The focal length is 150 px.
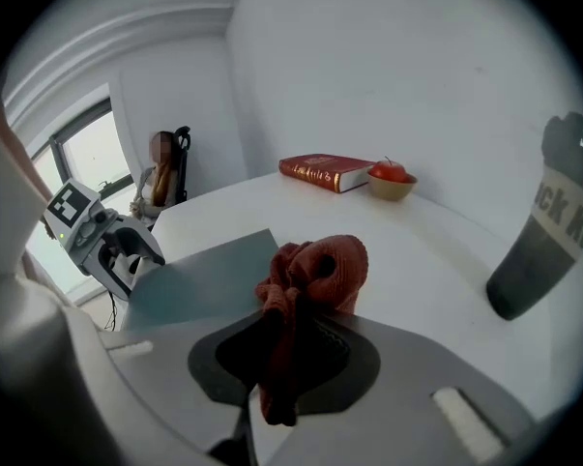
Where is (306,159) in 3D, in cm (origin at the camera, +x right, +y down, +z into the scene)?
(5.3, -25.2, 46.7)

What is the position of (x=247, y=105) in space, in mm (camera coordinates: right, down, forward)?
(-320, -927, 842)

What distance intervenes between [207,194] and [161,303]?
390 millimetres

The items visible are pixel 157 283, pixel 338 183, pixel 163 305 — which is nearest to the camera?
pixel 163 305

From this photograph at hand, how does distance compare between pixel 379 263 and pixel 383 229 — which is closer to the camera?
pixel 379 263

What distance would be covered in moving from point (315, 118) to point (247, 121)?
2.431 ft

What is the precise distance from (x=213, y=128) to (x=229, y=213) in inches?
49.41

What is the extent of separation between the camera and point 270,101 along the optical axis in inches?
24.92

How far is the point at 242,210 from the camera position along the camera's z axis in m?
0.310

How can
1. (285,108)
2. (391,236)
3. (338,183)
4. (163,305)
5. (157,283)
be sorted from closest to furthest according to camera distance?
(163,305) < (157,283) < (391,236) < (338,183) < (285,108)

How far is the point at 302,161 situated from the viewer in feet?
1.448

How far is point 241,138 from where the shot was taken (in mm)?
1163

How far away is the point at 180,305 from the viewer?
0.421 feet

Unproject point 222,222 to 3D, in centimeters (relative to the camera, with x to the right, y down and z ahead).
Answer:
(-13.8, -2.1, 27.7)

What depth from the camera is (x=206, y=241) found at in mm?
233

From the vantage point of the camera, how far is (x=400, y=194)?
259 millimetres

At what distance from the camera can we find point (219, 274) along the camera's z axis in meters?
0.161

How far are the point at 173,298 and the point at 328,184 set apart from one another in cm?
36.0

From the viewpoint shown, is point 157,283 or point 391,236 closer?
point 157,283

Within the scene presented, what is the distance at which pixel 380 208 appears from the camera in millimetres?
264

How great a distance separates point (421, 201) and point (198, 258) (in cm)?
45.7

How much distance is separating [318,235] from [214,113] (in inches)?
57.35

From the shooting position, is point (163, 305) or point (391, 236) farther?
point (391, 236)
